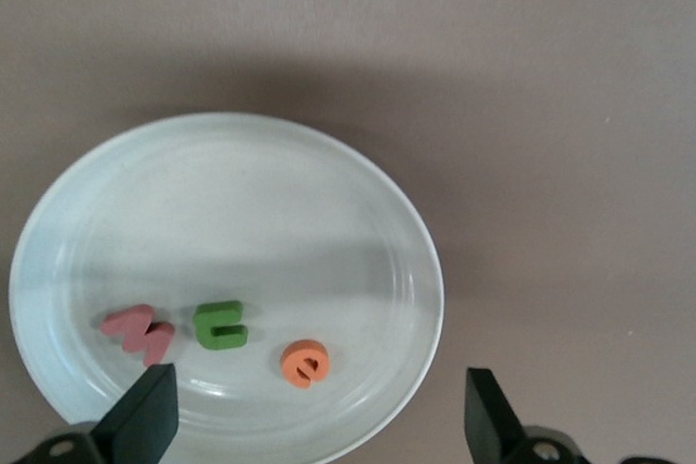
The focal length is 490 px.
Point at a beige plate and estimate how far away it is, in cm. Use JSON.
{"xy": [227, 184], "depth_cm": 23.2}
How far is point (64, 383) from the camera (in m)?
0.24
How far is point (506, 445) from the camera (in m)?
0.11
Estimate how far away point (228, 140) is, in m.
0.22
